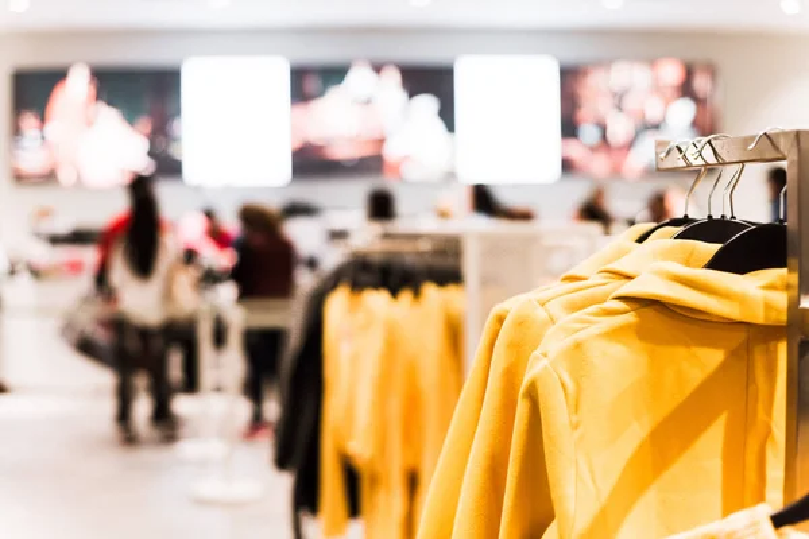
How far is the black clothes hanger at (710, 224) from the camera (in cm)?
112.6
